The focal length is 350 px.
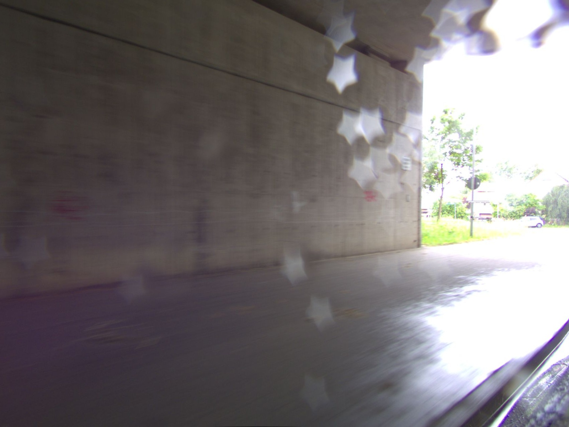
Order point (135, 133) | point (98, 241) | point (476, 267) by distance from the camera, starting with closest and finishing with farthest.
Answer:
point (98, 241), point (135, 133), point (476, 267)

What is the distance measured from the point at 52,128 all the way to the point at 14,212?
125 cm

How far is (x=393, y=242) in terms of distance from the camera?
37.7 ft

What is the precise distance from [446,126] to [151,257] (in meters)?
24.1

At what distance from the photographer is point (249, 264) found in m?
7.43

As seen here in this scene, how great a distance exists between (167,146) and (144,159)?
51 centimetres

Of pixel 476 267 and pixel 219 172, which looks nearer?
pixel 219 172

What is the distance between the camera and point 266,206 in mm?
7774

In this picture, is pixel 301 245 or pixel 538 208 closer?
pixel 301 245

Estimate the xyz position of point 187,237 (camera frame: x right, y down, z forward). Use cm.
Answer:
(-180, 42, 644)

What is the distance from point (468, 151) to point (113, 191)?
92.3 ft

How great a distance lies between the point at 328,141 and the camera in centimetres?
916

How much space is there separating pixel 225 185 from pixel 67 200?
9.33 feet

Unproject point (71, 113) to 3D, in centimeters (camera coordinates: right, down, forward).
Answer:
(-319, -144, 505)

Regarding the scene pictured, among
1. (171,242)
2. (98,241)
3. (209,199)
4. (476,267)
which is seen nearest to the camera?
(98,241)

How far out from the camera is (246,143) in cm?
735

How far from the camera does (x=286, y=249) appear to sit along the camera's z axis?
323 inches

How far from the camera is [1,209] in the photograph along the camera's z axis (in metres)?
4.49

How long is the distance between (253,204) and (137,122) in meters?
2.82

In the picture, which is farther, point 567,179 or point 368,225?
point 567,179

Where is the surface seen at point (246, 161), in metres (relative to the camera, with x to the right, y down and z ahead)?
(-0.80, -1.05, 7.34)

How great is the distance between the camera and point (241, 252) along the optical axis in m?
7.31

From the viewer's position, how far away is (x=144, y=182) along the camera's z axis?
5845mm
